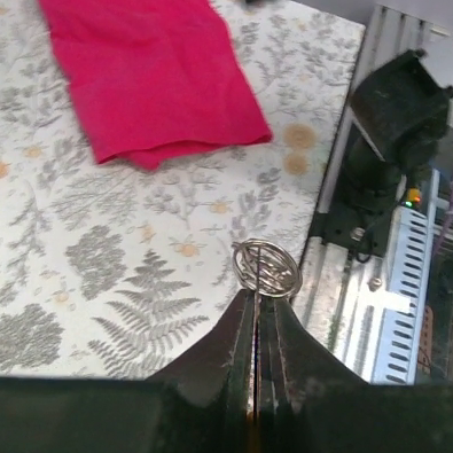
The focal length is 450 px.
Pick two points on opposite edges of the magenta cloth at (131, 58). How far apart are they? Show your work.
Actual size: about 20.6 cm
Edges: (70, 82), (225, 24)
Size in pixels = sqrt((225 - 70)^2 + (82 - 24)^2) = 165 px
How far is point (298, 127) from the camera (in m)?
0.531
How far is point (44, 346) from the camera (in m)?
0.379
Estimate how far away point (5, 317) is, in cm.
38.5
